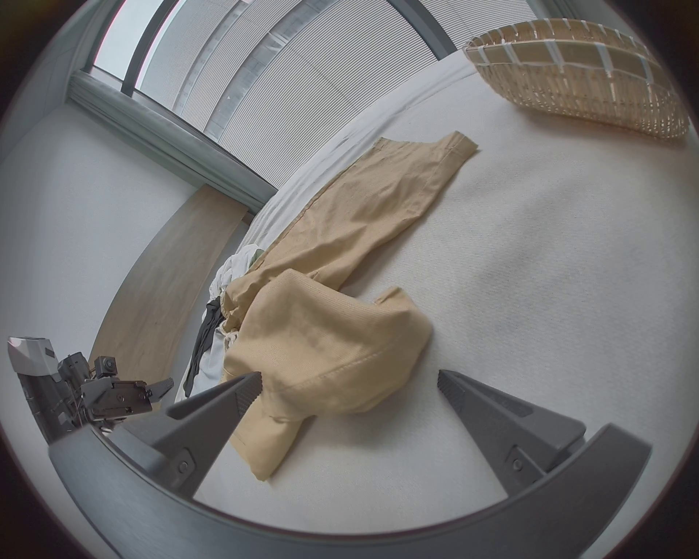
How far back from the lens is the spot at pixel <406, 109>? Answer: 30.6 centimetres
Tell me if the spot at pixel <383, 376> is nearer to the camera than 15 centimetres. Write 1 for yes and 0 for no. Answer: 1
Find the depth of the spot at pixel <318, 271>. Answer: 17.2 centimetres
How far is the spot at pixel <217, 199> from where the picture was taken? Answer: 111.0 centimetres
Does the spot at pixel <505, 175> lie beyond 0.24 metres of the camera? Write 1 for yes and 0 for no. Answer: 0
